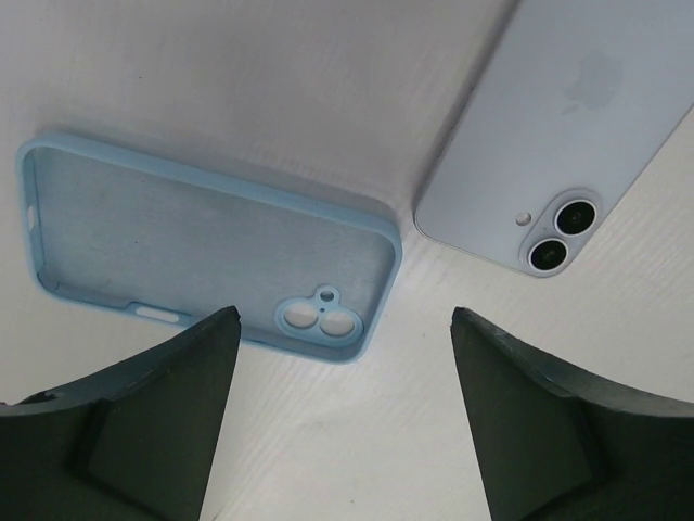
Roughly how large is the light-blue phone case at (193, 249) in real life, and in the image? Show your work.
True span ≈ 15.8 cm
Endpoints: (22, 204), (385, 300)
Apparent span = √((385 - 22)² + (300 - 204)²) = 375 px
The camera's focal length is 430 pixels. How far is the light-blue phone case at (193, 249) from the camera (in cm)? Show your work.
Depth = focal length × true span / apparent span = 430 × 15.8 / 375 = 18.1 cm
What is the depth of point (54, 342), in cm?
22.1
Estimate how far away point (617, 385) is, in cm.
8.1
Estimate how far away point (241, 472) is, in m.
0.272
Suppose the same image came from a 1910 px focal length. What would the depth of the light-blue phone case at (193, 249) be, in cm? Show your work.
Depth = focal length × true span / apparent span = 1910 × 15.8 / 375 = 80.5 cm
